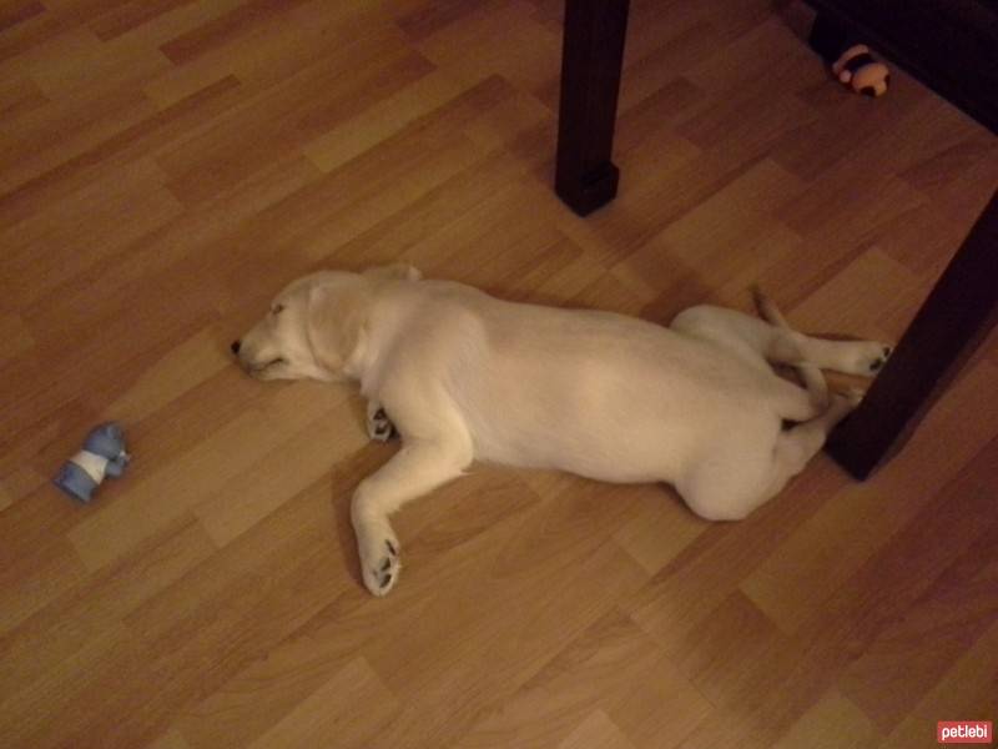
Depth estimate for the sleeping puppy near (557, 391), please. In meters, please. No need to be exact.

1.1 m

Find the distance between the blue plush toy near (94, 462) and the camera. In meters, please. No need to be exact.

1.3 m

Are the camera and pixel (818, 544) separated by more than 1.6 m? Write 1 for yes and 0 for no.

0

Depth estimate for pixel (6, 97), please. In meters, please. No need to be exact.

1.6 m

